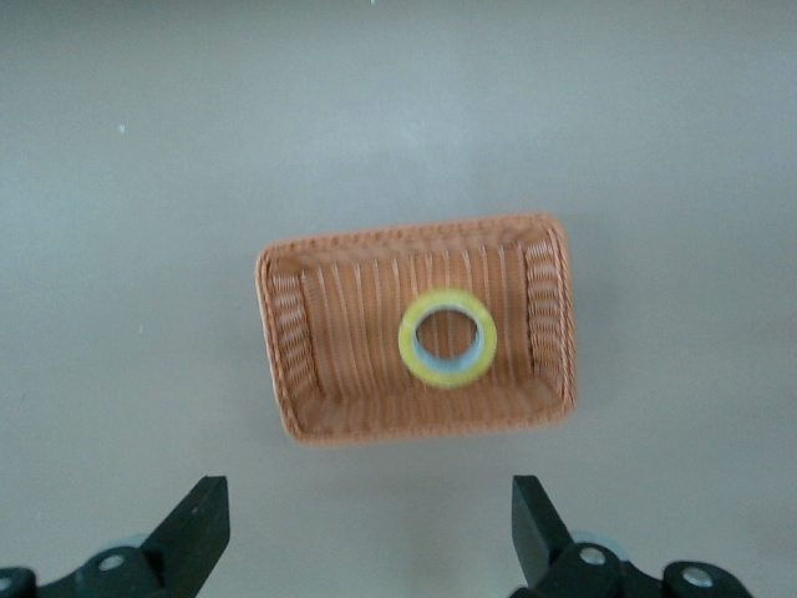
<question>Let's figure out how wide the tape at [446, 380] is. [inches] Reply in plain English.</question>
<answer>Measured across, the tape at [446, 380] comes to 4.3 inches.</answer>
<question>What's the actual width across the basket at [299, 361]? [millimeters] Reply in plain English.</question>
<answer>The basket at [299, 361] is roughly 236 millimeters across.</answer>
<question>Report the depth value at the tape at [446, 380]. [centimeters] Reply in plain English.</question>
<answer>The camera sees the tape at [446, 380] at a depth of 56.1 centimeters.</answer>
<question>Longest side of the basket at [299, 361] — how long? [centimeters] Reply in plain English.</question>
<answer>The maximum extent of the basket at [299, 361] is roughly 34.2 centimeters.</answer>
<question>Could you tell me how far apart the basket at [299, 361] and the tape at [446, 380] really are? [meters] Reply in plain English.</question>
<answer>Measured point to point, the basket at [299, 361] and the tape at [446, 380] are 0.177 meters apart.</answer>
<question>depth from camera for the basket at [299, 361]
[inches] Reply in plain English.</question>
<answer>The basket at [299, 361] appears at a camera distance of 22.9 inches.</answer>
